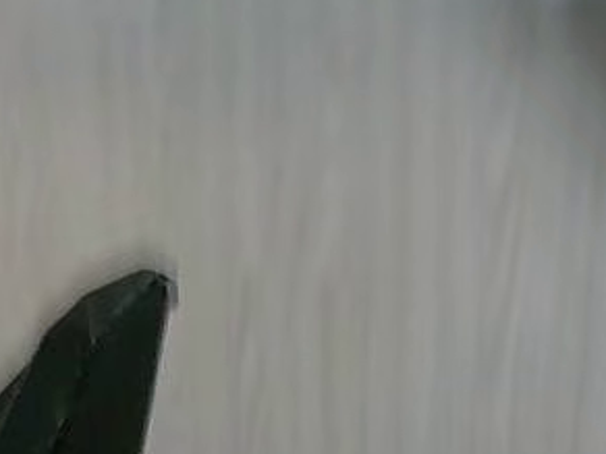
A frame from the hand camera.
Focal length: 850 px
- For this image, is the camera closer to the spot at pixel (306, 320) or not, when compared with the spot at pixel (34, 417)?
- Nope.
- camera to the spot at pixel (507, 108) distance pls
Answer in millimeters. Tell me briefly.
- Estimated at 558 mm.
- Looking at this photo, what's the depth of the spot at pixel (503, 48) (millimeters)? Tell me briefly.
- Close to 547 mm.
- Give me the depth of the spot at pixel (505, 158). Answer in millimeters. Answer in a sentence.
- I'd say 567 mm.
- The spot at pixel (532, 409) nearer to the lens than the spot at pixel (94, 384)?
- Nope.
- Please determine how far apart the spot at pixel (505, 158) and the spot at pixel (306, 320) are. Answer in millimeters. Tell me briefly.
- Straight line: 201 mm.
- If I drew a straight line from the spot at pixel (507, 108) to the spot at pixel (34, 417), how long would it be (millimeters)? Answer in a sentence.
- The distance is about 515 mm.
